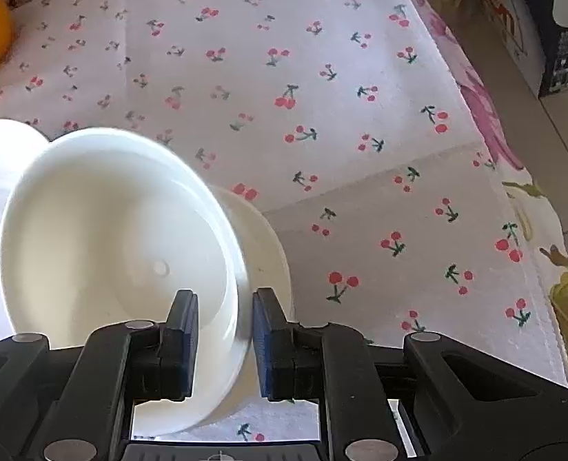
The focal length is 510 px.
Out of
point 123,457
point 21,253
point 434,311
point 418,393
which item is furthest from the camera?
point 434,311

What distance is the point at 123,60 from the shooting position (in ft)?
1.132

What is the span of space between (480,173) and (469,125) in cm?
2.8

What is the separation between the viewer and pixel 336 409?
0.070 m

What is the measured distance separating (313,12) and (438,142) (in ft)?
0.426

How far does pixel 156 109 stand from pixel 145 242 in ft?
0.519

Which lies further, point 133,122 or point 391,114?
point 133,122

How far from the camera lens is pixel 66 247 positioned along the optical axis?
17.8cm

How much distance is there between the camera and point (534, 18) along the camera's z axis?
497 millimetres

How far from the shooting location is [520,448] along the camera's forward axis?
0.192 feet

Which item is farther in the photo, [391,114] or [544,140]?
[544,140]

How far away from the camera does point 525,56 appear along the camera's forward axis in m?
0.568

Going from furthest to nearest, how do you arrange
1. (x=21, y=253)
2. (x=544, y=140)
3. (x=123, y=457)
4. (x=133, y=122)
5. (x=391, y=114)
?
(x=544, y=140), (x=133, y=122), (x=391, y=114), (x=21, y=253), (x=123, y=457)

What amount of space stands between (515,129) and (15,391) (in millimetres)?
629

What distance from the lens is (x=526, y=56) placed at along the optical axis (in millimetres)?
570

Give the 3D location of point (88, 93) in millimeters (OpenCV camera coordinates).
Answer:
(-139, -97, 339)

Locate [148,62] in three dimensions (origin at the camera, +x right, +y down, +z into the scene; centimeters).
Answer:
(-9.4, -11.7, 33.7)

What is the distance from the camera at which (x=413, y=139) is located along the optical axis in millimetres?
255

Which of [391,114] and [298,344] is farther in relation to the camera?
[391,114]

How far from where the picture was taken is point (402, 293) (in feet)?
0.745

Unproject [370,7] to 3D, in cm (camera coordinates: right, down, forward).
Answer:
(5.7, -13.8, 29.8)

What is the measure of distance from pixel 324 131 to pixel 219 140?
0.201ft

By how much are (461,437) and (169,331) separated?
0.200ft
